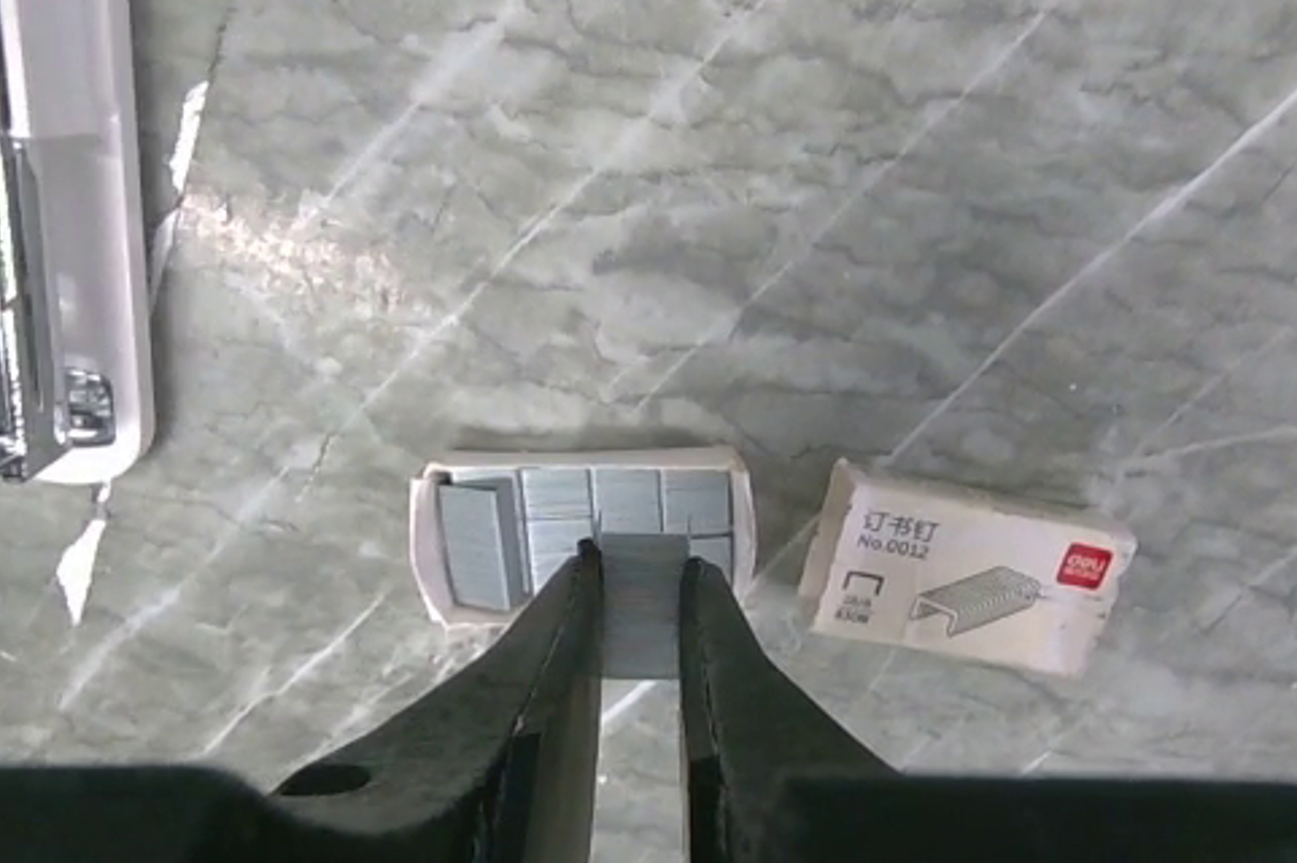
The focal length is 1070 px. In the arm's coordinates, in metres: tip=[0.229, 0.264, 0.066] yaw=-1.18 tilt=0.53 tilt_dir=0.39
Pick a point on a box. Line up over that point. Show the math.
Box: pixel (972, 575)
Going straight down, the gripper lands at: (650, 469)
Gap right in the image ≈ 0.058 m
Gap up in the image ≈ -0.020 m
Image right, in the arm's axes = (cos(yaw), sin(yaw)) = (cos(-1.18), sin(-1.18)) = (0.381, -0.925)
Image up, in the arm's axes = (-sin(yaw), cos(yaw)) = (0.925, 0.381)
Move = gap right · image right + gap up · image up = 0.058 · (0.381, -0.925) + (-0.020) · (0.925, 0.381) = (0.004, -0.061) m
New position = tip + move = (0.229, 0.264) + (0.004, -0.061) = (0.233, 0.203) m
Length of the move = √(0.004² + (-0.061)²) = 0.061 m
Lined up to begin with (within 0.02 m)? 0.061 ≥ 0.02, so no
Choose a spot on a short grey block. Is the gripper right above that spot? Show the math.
Short grey block: pixel (697, 494)
Going straight down, the gripper lands at: (650, 469)
Gap right in the image ≈ 0.009 m
Gap up in the image ≈ -0.005 m
Image right, in the arm's axes = (cos(yaw), sin(yaw)) = (cos(-1.18), sin(-1.18)) = (0.381, -0.925)
Image up, in the arm's axes = (-sin(yaw), cos(yaw)) = (0.925, 0.381)
Move = gap right · image right + gap up · image up = 0.009 · (0.381, -0.925) + (-0.005) · (0.925, 0.381) = (-0.001, -0.010) m
New position = tip + move = (0.229, 0.264) + (-0.001, -0.010) = (0.228, 0.254) m
Length of the move = √((-0.001)² + (-0.010)²) = 0.010 m
Lined up (within 0.02 m)? 0.010 < 0.02, so yes
